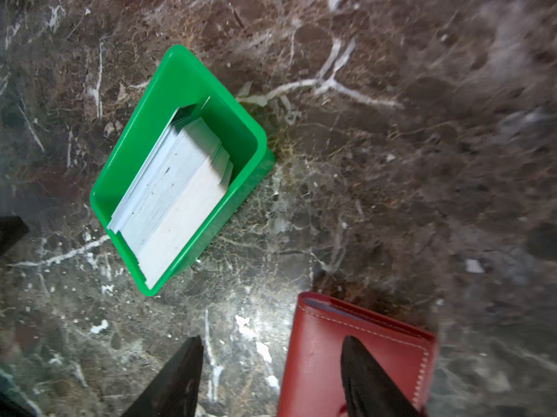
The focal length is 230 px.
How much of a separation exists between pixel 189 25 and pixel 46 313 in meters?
0.35

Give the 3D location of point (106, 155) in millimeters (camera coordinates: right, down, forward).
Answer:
(-175, -50, 232)

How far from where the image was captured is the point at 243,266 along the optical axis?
173 millimetres

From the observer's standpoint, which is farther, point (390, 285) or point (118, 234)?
point (118, 234)

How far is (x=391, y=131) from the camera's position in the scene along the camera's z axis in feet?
0.45

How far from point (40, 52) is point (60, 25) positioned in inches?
1.86

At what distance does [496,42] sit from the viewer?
0.12m

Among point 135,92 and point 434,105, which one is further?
point 135,92

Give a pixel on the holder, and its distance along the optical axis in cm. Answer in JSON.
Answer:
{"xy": [318, 353], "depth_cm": 13.2}

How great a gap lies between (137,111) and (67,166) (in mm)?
177

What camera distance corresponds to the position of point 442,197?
0.13 metres

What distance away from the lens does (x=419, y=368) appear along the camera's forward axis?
0.387ft

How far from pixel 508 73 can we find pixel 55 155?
40.1cm

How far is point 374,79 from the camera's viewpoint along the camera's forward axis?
0.466ft

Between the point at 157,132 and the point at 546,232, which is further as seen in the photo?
the point at 157,132

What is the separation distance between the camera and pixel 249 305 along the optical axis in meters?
0.17

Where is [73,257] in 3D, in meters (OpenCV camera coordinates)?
(-0.232, 0.052, 0.254)

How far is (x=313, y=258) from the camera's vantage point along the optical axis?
0.15 metres
